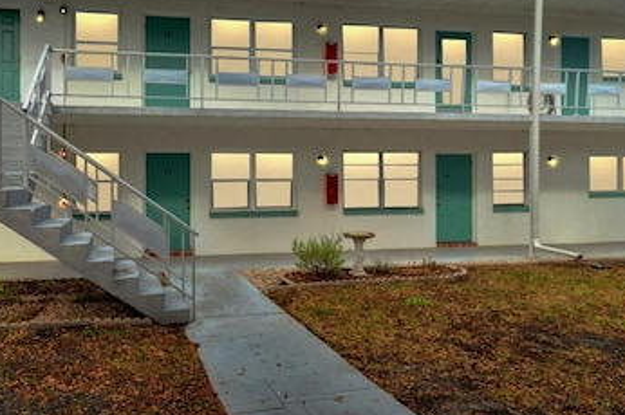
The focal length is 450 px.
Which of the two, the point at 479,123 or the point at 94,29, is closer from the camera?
the point at 94,29

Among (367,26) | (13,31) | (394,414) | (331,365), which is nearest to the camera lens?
(394,414)

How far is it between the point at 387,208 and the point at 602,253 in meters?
4.98

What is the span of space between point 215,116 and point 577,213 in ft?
33.7

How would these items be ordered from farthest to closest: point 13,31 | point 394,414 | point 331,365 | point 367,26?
point 367,26 > point 13,31 > point 331,365 > point 394,414

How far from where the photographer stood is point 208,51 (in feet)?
33.4

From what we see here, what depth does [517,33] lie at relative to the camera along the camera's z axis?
42.6ft

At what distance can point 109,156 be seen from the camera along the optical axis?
9590mm

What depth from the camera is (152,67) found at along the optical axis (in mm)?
9760

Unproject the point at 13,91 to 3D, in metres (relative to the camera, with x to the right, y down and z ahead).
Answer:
(-6.59, -2.55, 8.71)

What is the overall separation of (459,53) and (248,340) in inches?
395

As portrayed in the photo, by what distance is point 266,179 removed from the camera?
11.1 m

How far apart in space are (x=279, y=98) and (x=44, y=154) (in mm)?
6346

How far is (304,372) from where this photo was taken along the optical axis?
4863 mm

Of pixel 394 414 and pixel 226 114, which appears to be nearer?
pixel 394 414

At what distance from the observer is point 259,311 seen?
668 cm

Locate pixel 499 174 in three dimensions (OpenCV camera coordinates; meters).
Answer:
(4.70, -0.96, 13.27)

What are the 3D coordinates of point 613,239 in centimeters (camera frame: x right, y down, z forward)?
(784, 74, 1444)

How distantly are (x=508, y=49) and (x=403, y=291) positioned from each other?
27.4 feet

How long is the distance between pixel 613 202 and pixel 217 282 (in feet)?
37.9

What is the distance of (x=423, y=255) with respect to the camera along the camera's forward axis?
11518 mm

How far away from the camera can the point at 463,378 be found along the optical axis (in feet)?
16.7

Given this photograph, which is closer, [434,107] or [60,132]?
[60,132]
